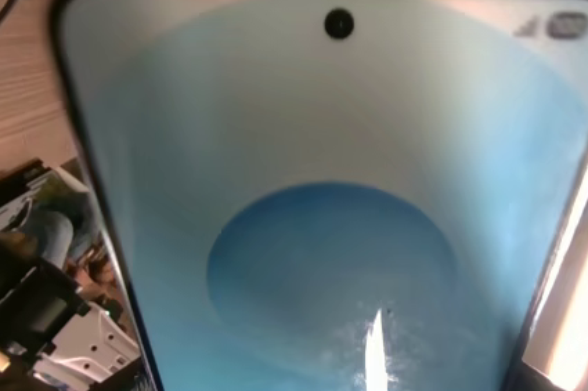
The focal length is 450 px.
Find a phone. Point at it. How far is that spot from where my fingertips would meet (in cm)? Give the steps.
Where the fingertips would meet: at (328, 376), depth ≈ 9.5 cm
Phone: at (342, 127), depth ≈ 6.3 cm
Ahead = object depth − fingertip depth = 6.3 − 9.5 = -3.2 cm
Right of the fingertips ≈ 0.2 cm
Down from the fingertips ≈ -4.6 cm
Distance = √(ahead² + right² + down²) = √((-3.2)² + 0.2² + (-4.6)²) = 5.6 cm
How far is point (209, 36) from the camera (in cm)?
5.8
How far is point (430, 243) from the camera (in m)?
0.071
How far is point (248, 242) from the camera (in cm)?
7.2
